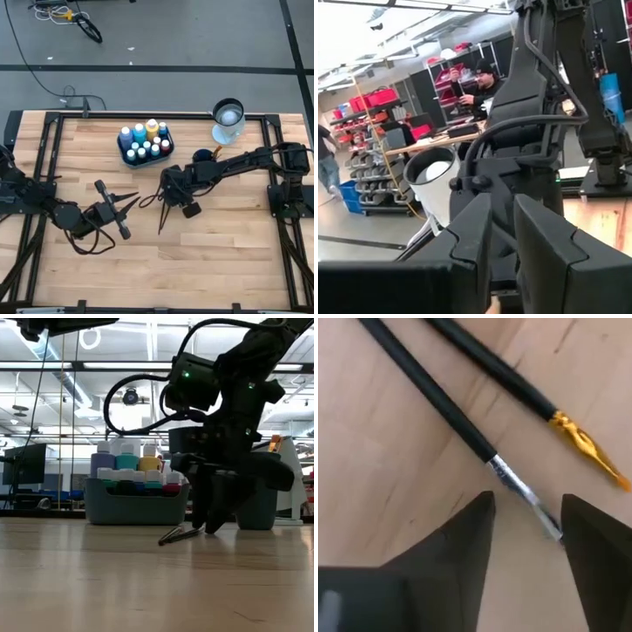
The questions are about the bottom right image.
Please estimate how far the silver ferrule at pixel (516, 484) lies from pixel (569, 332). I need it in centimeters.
6.0 cm
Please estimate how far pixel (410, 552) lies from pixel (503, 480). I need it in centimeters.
5.1 cm
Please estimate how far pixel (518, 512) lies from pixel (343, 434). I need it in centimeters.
6.9 cm
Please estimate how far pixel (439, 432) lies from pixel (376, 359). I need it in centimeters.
3.2 cm
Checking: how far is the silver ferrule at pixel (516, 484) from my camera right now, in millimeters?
108 mm
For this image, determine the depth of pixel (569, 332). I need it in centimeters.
10.1 cm
